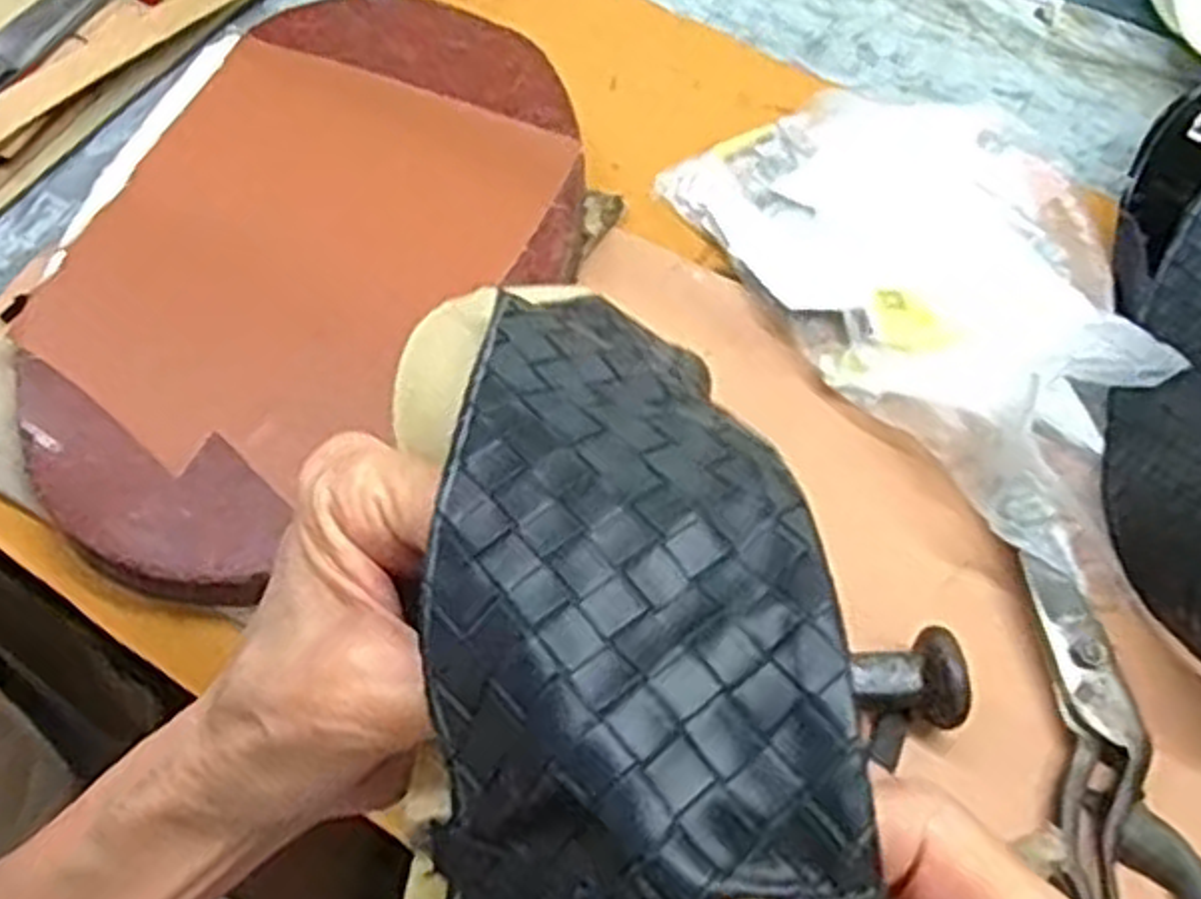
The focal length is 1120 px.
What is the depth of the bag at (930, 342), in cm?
47.1
